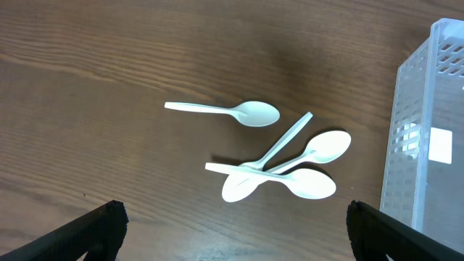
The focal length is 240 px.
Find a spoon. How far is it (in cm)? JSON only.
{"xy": [308, 183], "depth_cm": 30.7}
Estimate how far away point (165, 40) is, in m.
0.380
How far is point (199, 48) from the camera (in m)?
0.372
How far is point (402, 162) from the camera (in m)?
0.262
